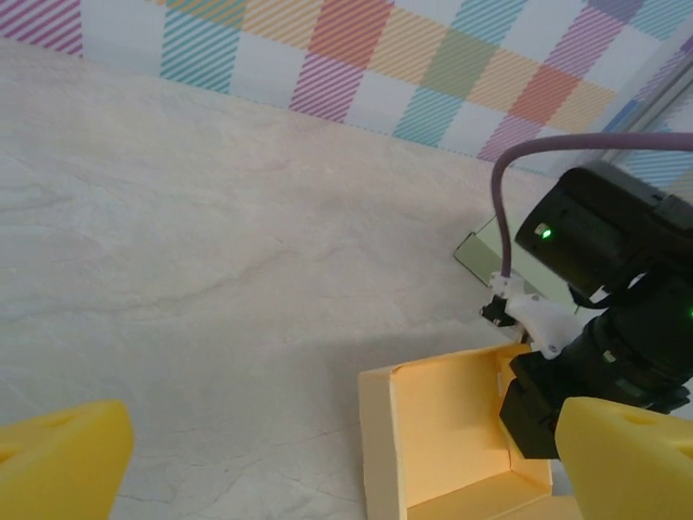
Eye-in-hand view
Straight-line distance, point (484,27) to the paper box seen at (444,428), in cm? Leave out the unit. 53.1
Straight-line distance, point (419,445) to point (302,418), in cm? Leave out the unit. 9.1
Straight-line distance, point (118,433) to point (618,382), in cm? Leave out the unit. 26.9
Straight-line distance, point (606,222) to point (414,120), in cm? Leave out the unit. 48.1
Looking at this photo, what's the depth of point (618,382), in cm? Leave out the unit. 25.0
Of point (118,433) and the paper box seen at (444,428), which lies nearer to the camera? point (118,433)
